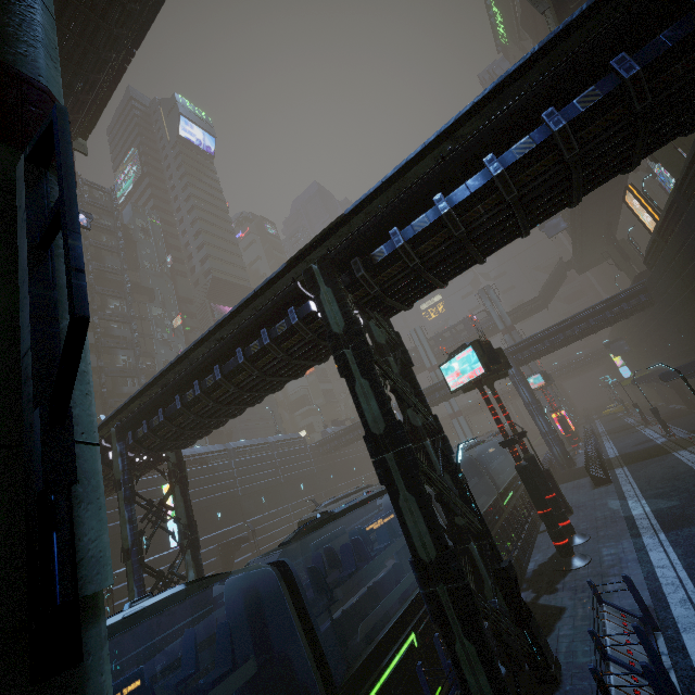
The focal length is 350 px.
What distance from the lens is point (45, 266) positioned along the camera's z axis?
241cm

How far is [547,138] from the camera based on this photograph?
744cm

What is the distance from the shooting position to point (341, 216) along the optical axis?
9289 mm

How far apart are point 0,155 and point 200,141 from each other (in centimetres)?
9096

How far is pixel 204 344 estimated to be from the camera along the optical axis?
12922 millimetres

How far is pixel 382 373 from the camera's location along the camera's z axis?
977 centimetres

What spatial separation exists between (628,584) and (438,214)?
34.4 ft

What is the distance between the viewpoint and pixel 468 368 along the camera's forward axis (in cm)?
1585

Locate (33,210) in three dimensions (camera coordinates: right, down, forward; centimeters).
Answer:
(-229, -100, 254)

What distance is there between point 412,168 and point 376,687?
12.3m

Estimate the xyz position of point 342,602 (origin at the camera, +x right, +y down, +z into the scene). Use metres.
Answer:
(-0.16, 8.33, 11.37)

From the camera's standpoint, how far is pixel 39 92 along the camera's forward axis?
131 inches

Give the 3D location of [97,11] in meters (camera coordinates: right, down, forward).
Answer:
(-11.13, -14.94, 15.45)

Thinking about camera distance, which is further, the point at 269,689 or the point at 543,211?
the point at 543,211

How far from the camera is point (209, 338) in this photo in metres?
12.6

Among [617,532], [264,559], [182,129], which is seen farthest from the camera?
[182,129]

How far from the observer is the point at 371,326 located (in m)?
12.3

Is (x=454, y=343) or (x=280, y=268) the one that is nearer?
(x=280, y=268)

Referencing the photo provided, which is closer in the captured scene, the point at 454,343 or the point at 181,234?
the point at 454,343

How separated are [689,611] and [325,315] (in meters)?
12.0

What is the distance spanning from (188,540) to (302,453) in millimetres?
28480

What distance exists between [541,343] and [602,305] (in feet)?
19.1

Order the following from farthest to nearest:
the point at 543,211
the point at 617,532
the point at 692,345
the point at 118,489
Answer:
the point at 692,345, the point at 118,489, the point at 617,532, the point at 543,211
